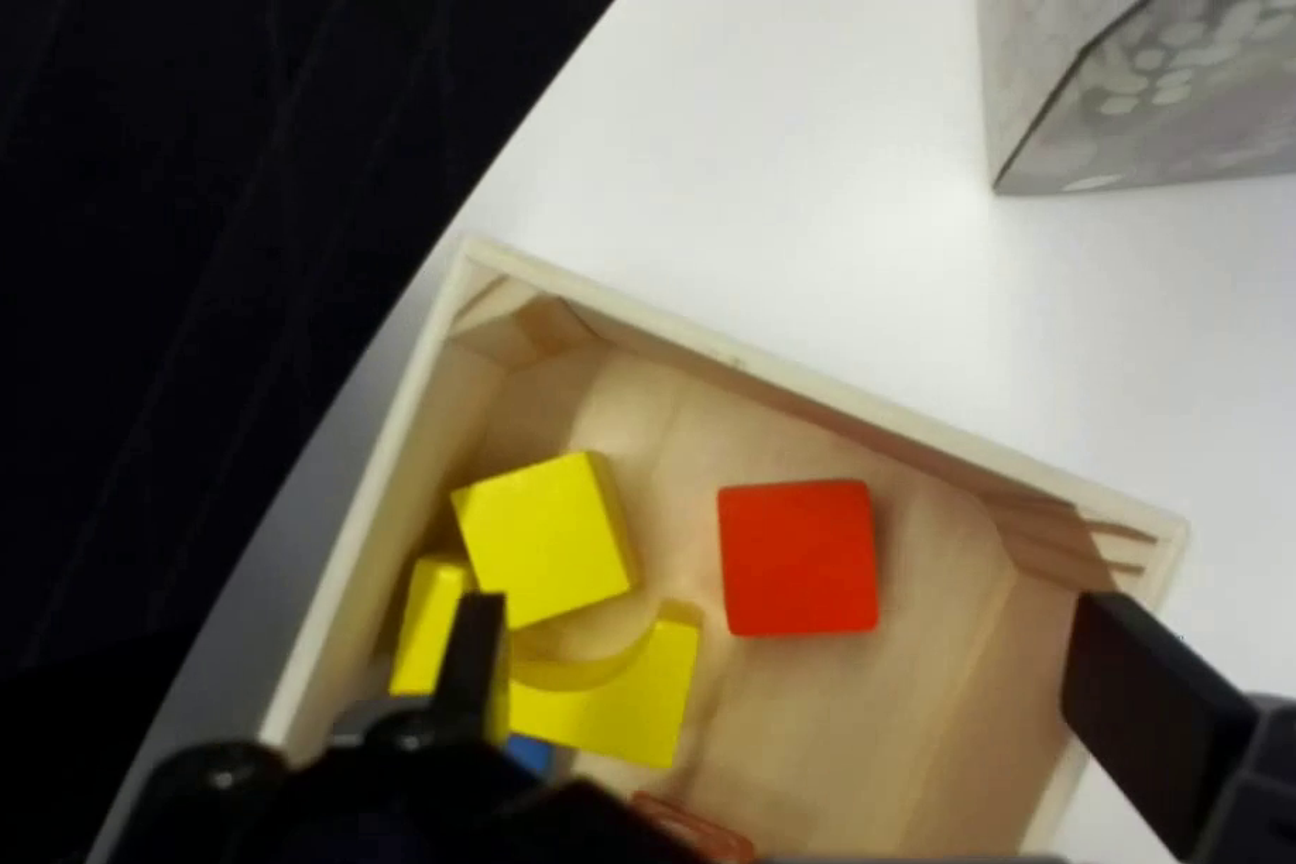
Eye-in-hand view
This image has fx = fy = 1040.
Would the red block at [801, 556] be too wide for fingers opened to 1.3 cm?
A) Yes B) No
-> A
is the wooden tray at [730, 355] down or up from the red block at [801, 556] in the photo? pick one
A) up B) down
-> A
